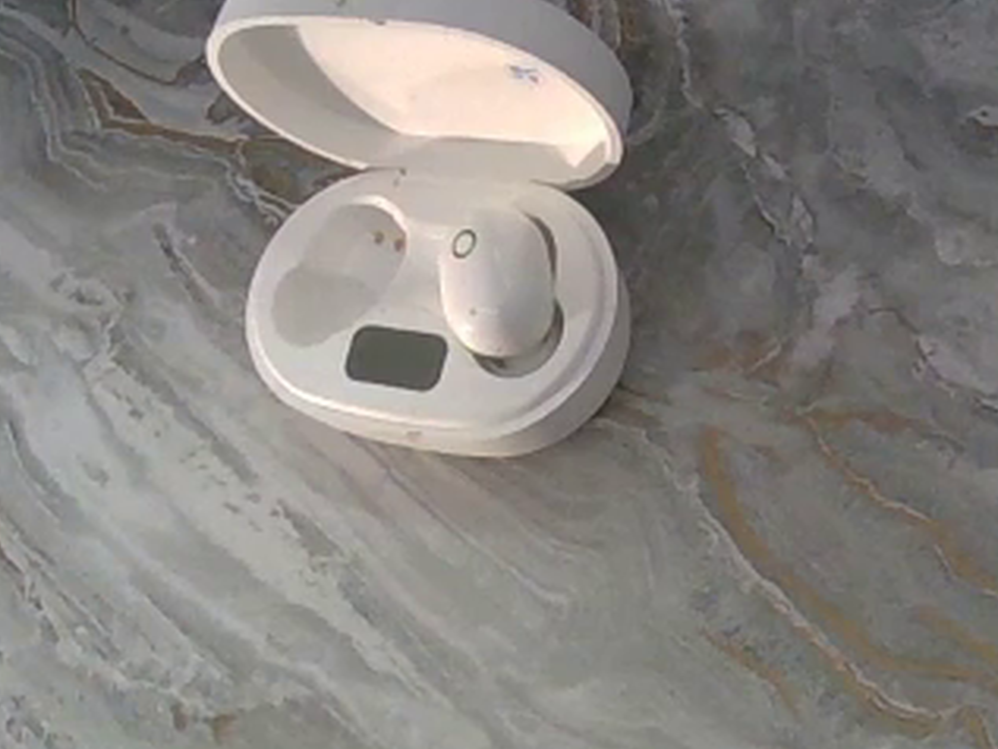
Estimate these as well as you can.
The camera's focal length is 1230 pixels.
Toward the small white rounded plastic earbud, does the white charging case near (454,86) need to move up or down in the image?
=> Down.
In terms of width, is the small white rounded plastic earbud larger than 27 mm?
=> No.
